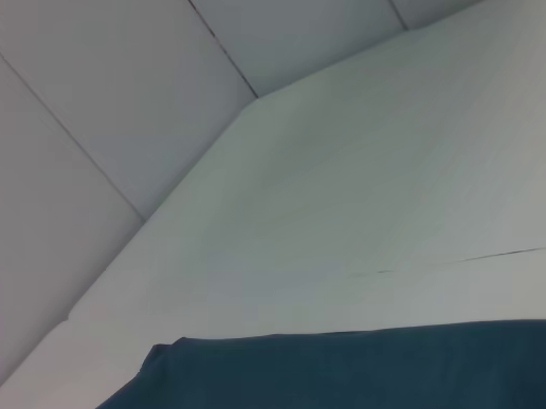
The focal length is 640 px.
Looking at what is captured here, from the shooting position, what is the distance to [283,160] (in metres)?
0.905

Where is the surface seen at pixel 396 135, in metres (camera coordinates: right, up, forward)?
(0.141, 0.079, 0.728)

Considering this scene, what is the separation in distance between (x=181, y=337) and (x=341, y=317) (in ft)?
0.721

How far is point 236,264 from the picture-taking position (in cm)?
72.2

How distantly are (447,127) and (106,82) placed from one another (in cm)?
63.3

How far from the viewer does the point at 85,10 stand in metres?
1.060

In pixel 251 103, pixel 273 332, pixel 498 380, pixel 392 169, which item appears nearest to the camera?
pixel 498 380

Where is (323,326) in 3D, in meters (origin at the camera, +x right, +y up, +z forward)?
(0.041, -0.098, 0.521)

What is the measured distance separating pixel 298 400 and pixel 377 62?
0.658 metres

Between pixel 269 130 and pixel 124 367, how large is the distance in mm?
497

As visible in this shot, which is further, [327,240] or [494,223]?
[327,240]

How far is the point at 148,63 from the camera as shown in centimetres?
114.1

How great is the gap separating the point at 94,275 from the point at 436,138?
616mm

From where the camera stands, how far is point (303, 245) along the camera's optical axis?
2.151 feet

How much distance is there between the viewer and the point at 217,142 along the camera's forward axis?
1.224 m

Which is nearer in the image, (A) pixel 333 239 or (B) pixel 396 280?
(B) pixel 396 280

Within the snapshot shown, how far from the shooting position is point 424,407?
38.5 centimetres

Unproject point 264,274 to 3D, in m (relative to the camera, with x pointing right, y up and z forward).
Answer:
(-0.009, -0.072, 0.659)

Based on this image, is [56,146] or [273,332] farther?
[56,146]

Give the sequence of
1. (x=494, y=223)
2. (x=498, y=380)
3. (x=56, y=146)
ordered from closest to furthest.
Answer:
(x=498, y=380)
(x=494, y=223)
(x=56, y=146)

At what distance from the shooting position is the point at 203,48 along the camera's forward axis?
4.034 feet

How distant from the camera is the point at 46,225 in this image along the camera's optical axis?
989 millimetres

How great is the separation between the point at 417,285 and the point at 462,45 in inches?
17.78
